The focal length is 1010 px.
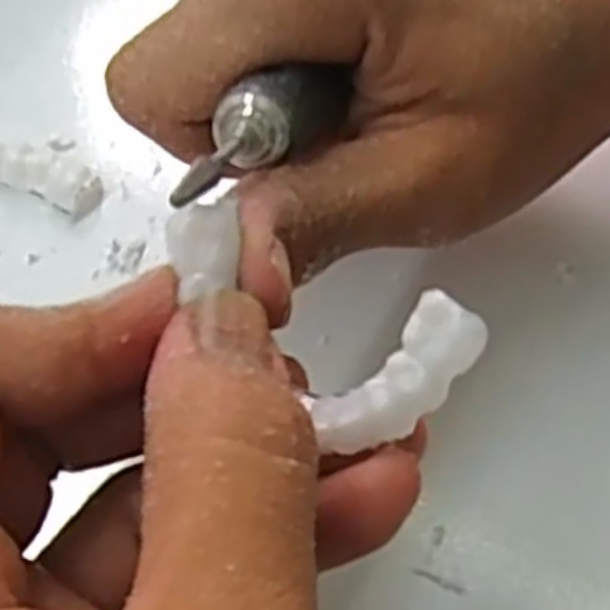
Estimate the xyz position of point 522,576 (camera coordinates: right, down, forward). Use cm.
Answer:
(4.7, 5.8, 22.1)

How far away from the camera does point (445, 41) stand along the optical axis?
19.5 cm

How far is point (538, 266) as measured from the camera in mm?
270

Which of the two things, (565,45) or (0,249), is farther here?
(0,249)

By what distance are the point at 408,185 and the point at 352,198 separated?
1.3cm

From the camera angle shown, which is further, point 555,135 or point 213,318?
point 555,135

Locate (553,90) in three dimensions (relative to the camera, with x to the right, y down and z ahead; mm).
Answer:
(50, -43, 207)

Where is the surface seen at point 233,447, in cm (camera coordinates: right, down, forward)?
(-1.0, 1.9, 13.7)

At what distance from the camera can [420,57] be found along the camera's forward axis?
0.197 meters

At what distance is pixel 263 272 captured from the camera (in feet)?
0.560

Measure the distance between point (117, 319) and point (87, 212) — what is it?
4.66 inches

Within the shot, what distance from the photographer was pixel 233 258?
170 mm

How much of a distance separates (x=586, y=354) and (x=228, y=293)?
0.122 metres

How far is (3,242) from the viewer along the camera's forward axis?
26.6 cm

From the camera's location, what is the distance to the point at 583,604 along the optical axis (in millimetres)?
218

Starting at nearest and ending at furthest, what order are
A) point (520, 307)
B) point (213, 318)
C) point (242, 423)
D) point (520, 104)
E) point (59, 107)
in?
point (242, 423) < point (213, 318) < point (520, 104) < point (520, 307) < point (59, 107)

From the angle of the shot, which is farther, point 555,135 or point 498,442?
point 498,442

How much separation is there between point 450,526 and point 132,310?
9.9 cm

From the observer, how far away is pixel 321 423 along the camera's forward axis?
0.536ft

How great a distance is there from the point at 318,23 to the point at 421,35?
2.0 cm

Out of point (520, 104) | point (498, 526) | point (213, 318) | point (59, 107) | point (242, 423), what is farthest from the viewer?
point (59, 107)

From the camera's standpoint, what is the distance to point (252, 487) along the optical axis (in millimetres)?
135

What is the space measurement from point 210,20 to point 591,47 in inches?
3.09
